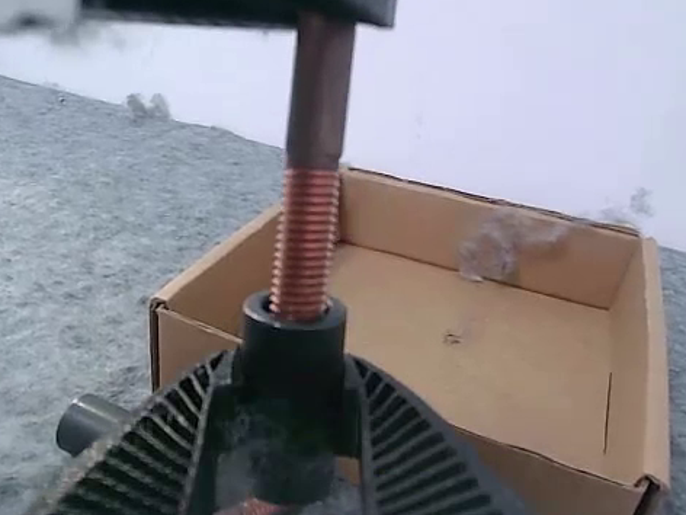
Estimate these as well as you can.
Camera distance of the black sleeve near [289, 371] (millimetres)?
Estimated at 114 millimetres.

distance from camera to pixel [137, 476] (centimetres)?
It's 9.1 centimetres away.

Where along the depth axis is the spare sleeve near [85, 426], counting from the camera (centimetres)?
Approximately 20.5 centimetres.

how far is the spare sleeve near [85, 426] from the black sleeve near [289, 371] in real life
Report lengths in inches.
Somewhere around 4.7 inches.

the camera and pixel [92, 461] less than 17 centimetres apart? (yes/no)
yes

